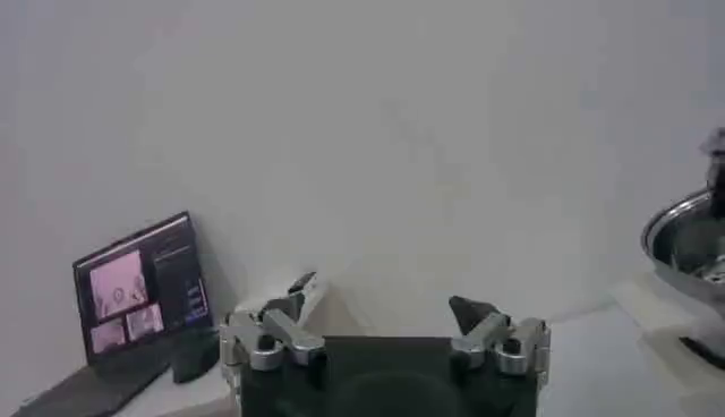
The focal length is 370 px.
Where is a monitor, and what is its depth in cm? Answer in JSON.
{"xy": [139, 278], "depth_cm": 86.1}
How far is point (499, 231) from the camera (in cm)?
66.9
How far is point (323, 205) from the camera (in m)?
0.754
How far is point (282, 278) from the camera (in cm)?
80.7
